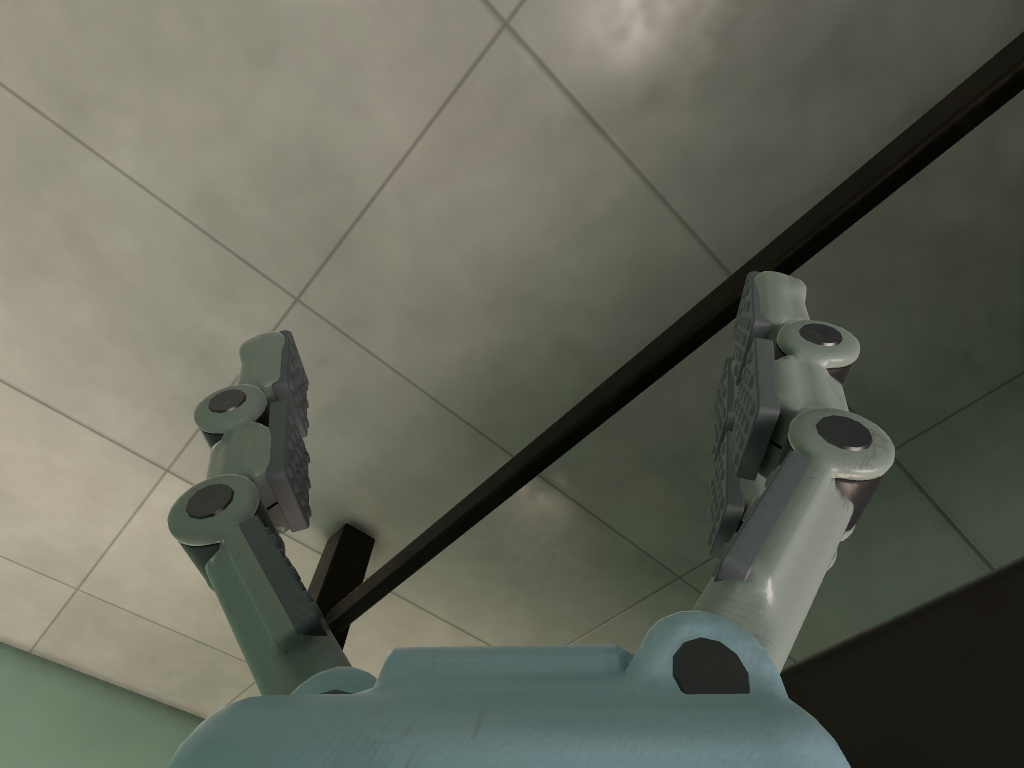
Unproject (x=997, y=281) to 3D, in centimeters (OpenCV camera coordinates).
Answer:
(69.0, -14.6, 73.9)

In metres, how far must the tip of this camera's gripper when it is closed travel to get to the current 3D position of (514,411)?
0.717

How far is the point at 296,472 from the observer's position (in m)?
0.110

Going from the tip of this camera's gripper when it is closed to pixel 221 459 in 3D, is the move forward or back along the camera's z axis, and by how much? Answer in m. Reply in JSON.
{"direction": "back", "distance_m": 0.040}

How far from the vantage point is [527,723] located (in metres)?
0.050

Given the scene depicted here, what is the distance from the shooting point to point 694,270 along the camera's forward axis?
2.405ft

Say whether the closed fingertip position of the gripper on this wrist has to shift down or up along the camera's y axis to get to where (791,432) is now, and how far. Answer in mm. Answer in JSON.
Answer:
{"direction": "down", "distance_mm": 17}

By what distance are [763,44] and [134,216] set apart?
81.8cm

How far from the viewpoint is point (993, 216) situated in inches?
27.23

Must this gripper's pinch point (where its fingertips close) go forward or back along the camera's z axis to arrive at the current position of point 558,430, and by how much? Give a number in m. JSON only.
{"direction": "forward", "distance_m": 0.481}

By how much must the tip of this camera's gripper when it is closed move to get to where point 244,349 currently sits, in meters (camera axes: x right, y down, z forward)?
(-0.069, 0.000, -0.012)

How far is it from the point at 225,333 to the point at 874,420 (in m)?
1.051

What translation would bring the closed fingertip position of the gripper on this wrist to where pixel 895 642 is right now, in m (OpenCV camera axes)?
(0.122, 0.092, 0.020)

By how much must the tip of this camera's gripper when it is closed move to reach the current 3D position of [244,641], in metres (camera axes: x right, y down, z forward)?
(-0.041, 0.049, -0.066)

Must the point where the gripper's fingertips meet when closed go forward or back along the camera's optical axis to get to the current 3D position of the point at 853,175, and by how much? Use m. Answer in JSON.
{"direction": "forward", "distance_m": 0.344}

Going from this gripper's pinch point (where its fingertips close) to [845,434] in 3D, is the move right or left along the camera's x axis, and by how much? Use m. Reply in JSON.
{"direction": "right", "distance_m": 0.053}

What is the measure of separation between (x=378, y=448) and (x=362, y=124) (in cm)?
50.8

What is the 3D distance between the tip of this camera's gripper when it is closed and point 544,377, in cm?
68.3

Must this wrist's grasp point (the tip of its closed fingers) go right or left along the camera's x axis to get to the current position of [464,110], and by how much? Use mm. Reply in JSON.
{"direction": "left", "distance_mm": 58}

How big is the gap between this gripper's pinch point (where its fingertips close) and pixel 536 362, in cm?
66.8
